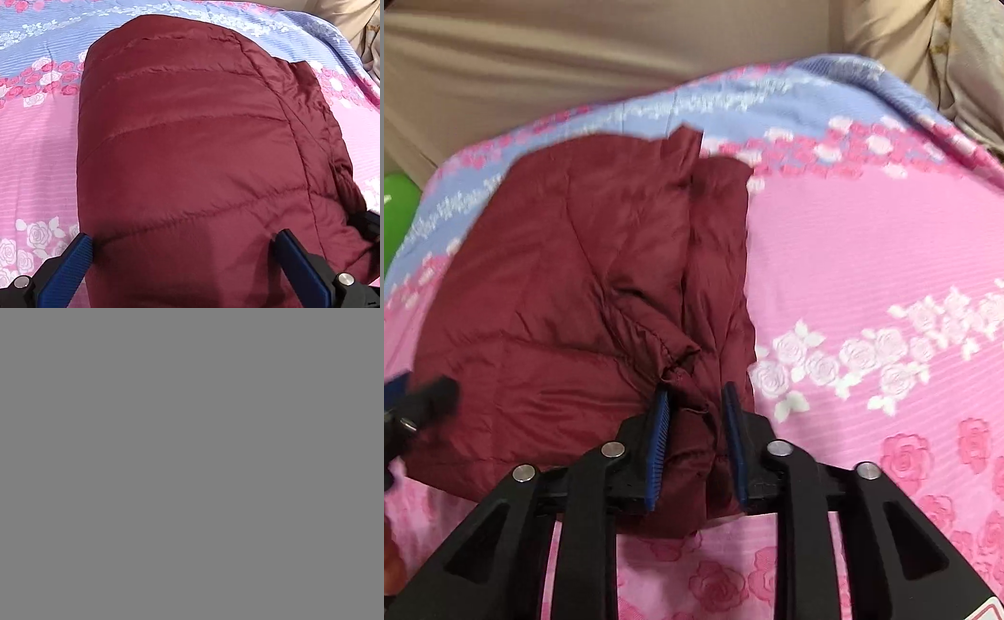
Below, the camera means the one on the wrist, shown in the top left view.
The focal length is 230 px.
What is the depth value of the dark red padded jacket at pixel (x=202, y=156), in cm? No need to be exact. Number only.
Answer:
13
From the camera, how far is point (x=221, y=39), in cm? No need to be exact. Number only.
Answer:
21
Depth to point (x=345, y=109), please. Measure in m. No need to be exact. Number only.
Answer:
0.42
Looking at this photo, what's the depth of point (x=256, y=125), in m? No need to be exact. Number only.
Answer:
0.15
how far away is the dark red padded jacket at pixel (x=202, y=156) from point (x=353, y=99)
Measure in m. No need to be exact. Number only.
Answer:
0.54
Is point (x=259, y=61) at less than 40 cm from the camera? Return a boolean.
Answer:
True
